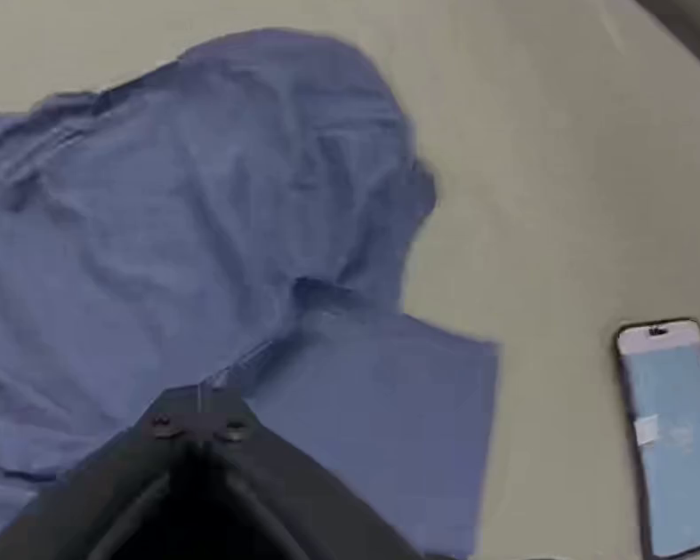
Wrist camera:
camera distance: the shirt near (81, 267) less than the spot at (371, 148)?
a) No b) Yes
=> b
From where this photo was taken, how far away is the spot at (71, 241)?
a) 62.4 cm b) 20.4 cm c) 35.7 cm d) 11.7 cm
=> c
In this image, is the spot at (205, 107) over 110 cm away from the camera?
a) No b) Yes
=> a
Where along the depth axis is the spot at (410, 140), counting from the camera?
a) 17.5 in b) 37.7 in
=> a
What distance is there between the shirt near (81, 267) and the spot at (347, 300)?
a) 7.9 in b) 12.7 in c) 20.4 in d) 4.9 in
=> a
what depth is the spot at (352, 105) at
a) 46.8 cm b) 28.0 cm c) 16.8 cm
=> a
